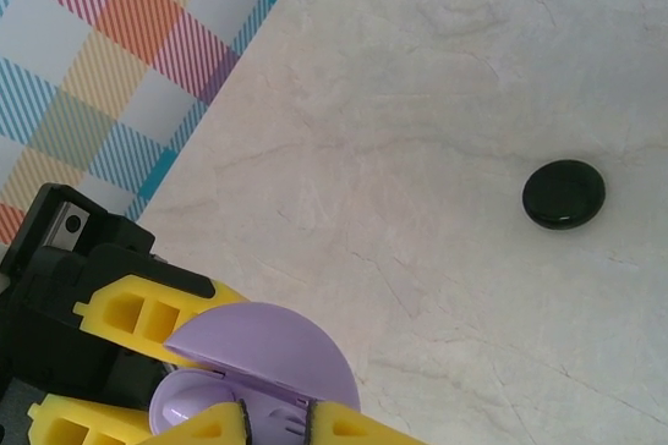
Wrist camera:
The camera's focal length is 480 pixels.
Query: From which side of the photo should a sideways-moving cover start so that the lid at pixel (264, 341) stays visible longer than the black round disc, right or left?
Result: right
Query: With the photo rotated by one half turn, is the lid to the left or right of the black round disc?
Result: right
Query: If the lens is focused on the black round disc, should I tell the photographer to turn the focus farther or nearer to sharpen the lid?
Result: nearer
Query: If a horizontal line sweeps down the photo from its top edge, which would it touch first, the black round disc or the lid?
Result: the black round disc
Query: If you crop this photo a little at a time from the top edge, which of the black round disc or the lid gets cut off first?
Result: the black round disc
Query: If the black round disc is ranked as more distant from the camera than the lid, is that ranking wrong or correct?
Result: correct
